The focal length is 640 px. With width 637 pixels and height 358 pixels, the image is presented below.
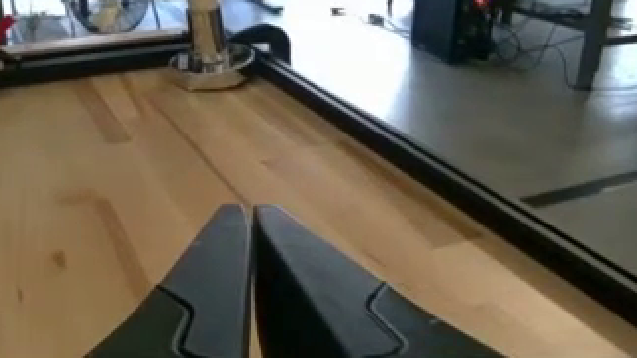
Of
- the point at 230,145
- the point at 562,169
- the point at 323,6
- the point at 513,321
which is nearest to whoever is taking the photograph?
the point at 513,321

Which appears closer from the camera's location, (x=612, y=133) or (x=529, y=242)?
(x=529, y=242)

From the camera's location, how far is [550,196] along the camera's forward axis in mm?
2311

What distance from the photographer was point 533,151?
263.0 centimetres

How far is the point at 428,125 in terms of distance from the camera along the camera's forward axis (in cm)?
281.3

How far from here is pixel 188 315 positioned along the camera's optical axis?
2.67 inches

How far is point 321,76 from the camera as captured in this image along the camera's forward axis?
3358 mm

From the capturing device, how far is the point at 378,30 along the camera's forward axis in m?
4.16

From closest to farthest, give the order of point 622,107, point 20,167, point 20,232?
point 20,232 → point 20,167 → point 622,107

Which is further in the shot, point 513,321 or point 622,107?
point 622,107

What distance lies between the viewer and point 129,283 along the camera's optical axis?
380 millimetres

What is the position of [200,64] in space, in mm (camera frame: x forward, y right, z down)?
(701, -132, -128)

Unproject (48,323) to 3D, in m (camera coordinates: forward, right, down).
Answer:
(0.342, -0.149, 0.080)

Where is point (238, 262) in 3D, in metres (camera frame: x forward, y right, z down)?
(0.082, -0.010, 0.010)

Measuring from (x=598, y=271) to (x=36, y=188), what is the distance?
0.38 metres

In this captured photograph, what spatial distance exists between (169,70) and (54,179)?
0.29 metres

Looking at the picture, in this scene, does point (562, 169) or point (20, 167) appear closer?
point (20, 167)

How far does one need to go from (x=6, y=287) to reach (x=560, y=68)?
3.52m

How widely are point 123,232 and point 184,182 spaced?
3.22 inches

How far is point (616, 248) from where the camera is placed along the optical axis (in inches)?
80.70

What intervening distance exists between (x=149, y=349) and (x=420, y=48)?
3881 mm

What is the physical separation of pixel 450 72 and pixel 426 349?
3474 millimetres

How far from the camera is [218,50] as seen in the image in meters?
0.71
